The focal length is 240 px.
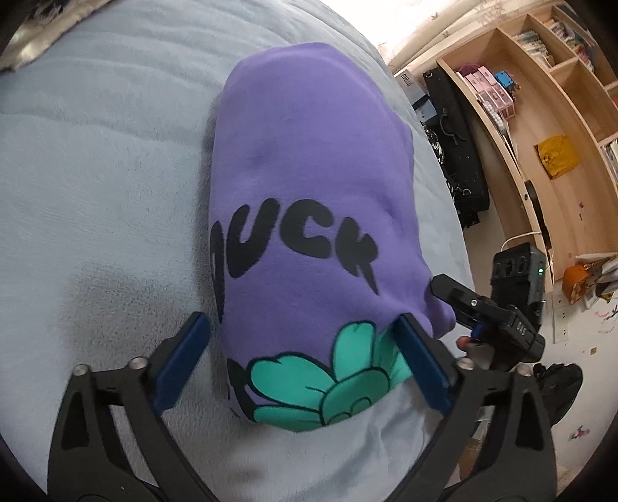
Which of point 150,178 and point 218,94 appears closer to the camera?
point 150,178

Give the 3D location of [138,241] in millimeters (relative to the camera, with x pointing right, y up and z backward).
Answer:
(-111, 3, -132)

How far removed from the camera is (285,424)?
0.317ft

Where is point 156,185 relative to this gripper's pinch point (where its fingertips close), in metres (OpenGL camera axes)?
(-0.112, 0.080, -0.019)

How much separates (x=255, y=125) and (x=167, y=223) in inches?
3.56

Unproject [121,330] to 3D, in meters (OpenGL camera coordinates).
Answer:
(-0.112, -0.051, -0.107)

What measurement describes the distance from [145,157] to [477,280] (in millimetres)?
1488

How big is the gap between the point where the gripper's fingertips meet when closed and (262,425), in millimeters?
106

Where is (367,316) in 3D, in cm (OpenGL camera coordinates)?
(2.9, -3.3, -10.6)

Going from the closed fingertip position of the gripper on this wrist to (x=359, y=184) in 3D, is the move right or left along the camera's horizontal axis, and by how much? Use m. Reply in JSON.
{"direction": "right", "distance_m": 0.028}

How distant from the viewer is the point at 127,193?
0.133 metres

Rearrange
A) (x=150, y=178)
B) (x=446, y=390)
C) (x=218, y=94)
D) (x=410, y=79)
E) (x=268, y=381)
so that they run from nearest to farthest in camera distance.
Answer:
(x=446, y=390) < (x=268, y=381) < (x=150, y=178) < (x=218, y=94) < (x=410, y=79)

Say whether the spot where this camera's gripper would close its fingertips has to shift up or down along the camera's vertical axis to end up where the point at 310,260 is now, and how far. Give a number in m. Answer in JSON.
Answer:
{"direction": "up", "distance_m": 0.028}

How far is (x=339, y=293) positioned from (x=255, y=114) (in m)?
0.123

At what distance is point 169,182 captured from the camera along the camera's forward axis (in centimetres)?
15.8

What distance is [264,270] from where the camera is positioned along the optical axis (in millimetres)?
109

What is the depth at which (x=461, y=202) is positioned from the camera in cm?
104.9

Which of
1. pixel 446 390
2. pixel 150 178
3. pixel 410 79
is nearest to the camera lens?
pixel 446 390

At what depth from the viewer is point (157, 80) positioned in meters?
0.166

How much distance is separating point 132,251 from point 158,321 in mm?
49

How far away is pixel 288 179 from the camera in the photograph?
118 millimetres

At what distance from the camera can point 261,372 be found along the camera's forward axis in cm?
9.9

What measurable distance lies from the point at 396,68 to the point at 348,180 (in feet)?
5.649

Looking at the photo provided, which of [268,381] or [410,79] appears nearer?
[268,381]

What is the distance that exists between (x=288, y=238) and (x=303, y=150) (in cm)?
5.0

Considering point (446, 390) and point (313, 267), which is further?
point (313, 267)

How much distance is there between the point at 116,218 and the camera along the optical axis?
4.89 inches
